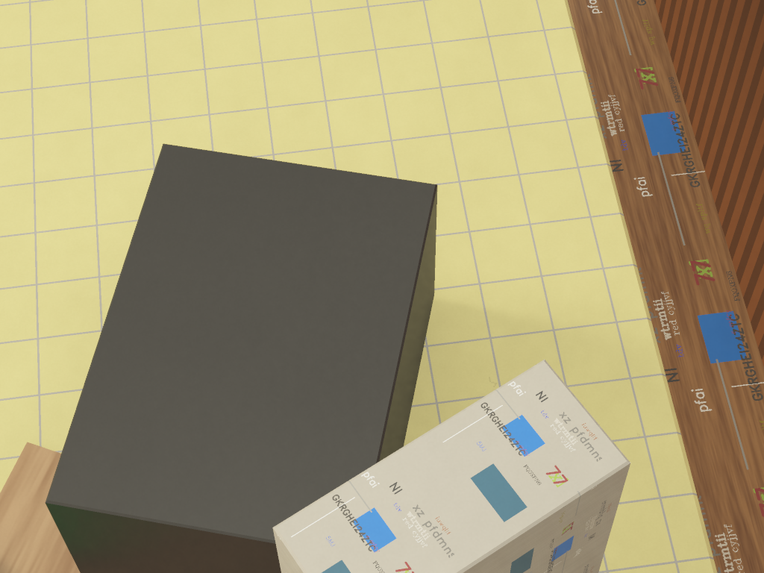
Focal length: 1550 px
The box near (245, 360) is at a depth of 56.9 cm.
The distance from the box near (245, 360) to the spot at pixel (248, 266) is 4.1 cm.
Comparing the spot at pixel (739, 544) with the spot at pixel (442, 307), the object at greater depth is the spot at pixel (739, 544).
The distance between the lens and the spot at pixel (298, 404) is 55.9 cm.
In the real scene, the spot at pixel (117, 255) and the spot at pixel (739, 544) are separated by 95.1 cm, point to point.
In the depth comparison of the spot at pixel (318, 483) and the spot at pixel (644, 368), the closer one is the spot at pixel (318, 483).
